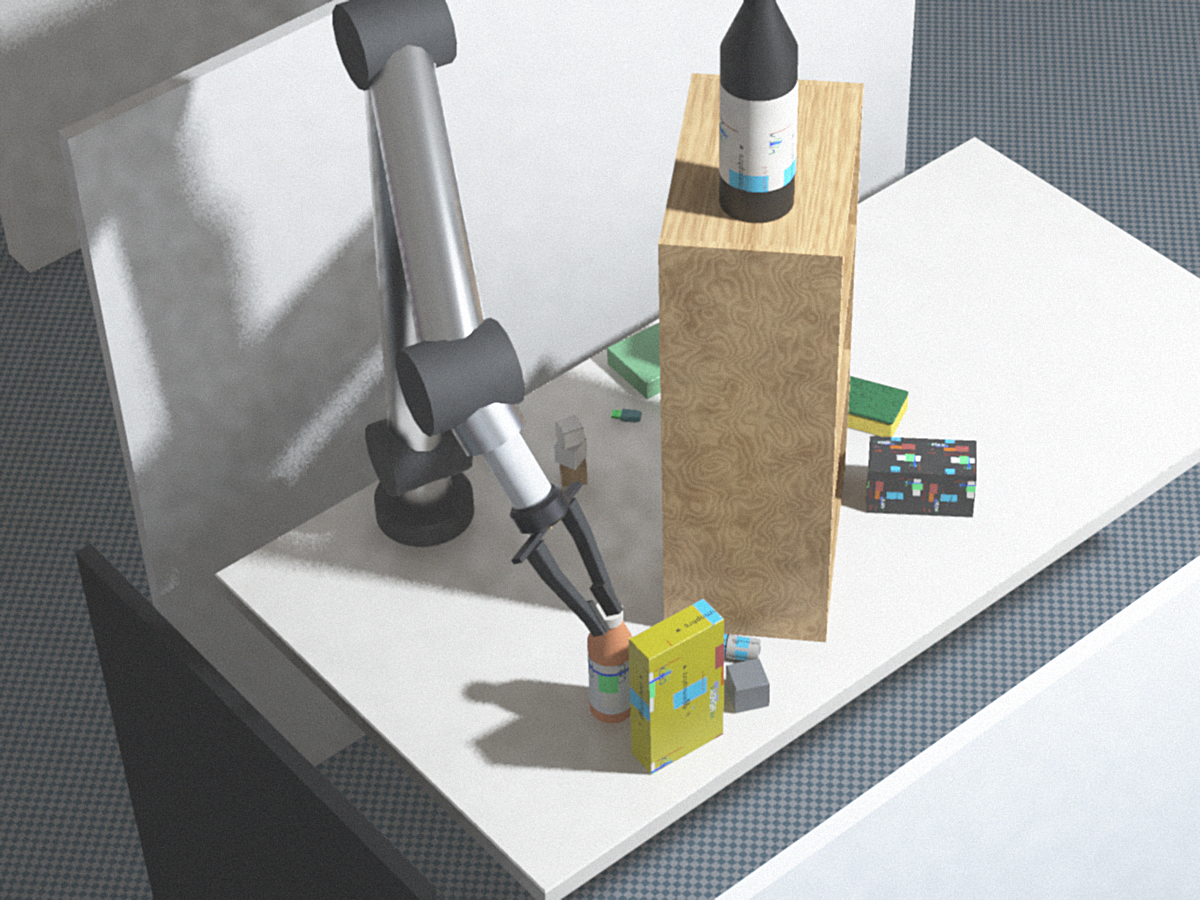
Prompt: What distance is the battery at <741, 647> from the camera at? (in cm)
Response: 308 centimetres.

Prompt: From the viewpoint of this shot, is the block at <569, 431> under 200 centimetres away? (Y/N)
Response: N.

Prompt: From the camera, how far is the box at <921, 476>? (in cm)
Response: 321 centimetres.

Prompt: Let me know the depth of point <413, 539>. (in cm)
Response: 322 centimetres.

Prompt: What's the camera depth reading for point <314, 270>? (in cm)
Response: 326 centimetres.

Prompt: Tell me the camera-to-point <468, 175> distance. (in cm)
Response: 335 centimetres.

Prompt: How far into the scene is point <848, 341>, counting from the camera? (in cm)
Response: 317 centimetres.

